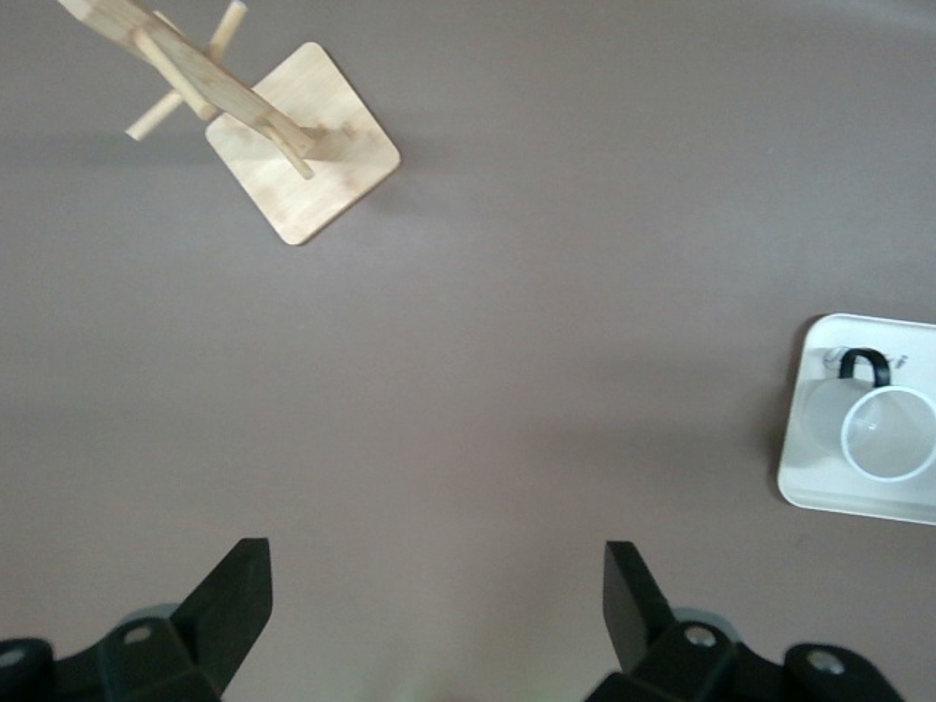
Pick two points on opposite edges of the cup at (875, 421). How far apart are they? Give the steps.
Real size: about 9.4 cm
Edge pixels: (841, 458), (907, 388)
Apparent size = sqrt((907 - 841)^2 + (458 - 388)^2) = 96 px
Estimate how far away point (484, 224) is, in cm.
62.8
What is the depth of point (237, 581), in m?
0.130
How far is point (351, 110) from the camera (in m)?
0.611
